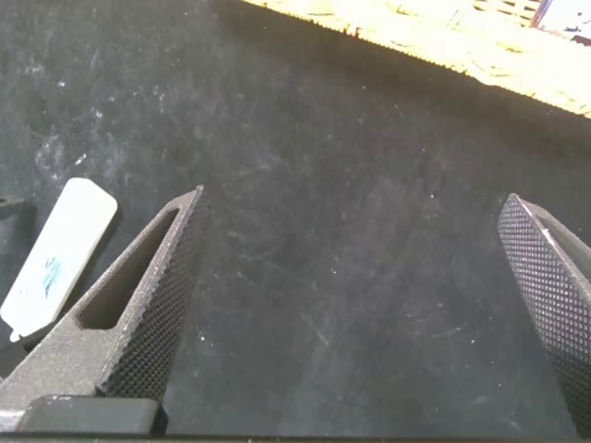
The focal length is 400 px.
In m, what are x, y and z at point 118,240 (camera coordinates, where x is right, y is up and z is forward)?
(-0.127, -0.014, 0.298)

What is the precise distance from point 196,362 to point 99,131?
0.18 m

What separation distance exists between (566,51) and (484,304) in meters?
0.14

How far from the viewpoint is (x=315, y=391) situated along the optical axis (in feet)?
0.86

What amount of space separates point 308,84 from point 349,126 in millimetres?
38

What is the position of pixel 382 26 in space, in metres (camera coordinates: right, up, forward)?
(0.047, 0.105, 0.212)

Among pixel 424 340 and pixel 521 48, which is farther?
pixel 424 340

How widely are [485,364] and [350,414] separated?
92 millimetres

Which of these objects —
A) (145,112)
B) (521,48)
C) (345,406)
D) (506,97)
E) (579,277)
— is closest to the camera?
(579,277)

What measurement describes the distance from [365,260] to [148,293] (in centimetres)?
17.4

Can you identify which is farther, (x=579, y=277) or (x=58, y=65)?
(x=58, y=65)

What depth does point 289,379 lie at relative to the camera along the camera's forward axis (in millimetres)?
267

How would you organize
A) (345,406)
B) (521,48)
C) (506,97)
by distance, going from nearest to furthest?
1. (521,48)
2. (506,97)
3. (345,406)

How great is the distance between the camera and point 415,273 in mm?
242

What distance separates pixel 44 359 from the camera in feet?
0.26

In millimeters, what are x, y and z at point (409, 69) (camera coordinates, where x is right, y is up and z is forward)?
(69, 92, 238)

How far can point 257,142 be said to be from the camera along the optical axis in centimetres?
26.6

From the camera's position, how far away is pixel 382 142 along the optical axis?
0.24 meters

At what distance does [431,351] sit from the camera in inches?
9.50

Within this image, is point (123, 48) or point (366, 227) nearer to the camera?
point (366, 227)

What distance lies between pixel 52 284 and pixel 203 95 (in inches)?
7.00

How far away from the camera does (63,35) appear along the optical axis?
30.2 centimetres

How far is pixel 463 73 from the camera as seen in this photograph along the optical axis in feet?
0.75
